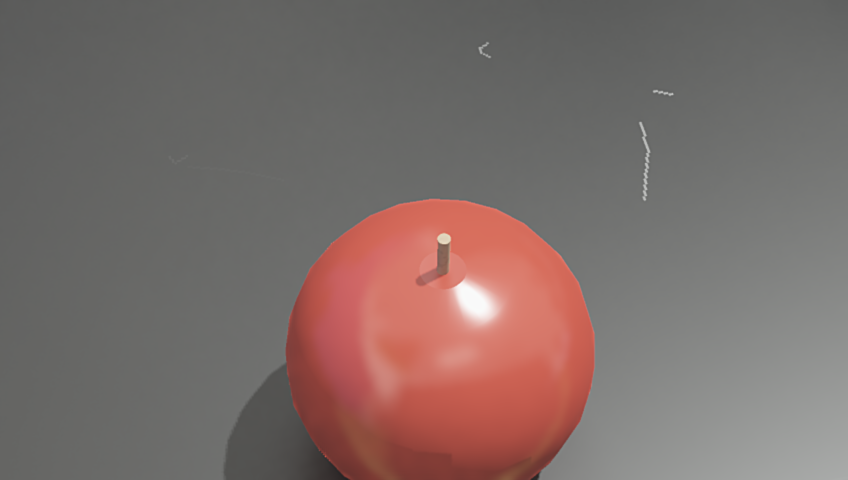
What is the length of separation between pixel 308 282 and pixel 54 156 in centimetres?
10.6

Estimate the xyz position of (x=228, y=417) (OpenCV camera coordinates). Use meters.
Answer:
(-0.043, 0.039, 0.388)

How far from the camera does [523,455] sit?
1.128 feet

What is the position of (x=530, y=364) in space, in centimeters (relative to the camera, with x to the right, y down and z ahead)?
(2.1, 2.4, 33.7)

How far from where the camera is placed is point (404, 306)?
1.104ft

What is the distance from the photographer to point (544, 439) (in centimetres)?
34.5

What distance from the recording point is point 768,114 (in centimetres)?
44.3

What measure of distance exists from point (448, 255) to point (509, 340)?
0.02m

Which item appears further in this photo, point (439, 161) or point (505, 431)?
point (439, 161)

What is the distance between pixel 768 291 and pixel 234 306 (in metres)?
0.12

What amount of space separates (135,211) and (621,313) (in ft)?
0.39

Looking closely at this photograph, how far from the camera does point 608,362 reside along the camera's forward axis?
398 millimetres

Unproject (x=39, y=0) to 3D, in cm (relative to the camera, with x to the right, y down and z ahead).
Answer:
(-10.2, -6.4, 46.4)

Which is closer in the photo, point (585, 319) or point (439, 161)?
point (585, 319)

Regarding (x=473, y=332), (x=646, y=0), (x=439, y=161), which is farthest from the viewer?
(x=646, y=0)

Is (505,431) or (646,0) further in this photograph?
(646,0)

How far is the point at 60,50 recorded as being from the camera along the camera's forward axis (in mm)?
453

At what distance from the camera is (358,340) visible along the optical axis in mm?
337

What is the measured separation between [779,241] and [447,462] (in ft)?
0.40

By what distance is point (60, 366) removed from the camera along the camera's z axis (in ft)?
1.30

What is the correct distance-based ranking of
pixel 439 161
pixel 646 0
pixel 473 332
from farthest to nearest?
pixel 646 0, pixel 439 161, pixel 473 332

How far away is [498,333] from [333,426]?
0.125ft

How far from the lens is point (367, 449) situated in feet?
1.12
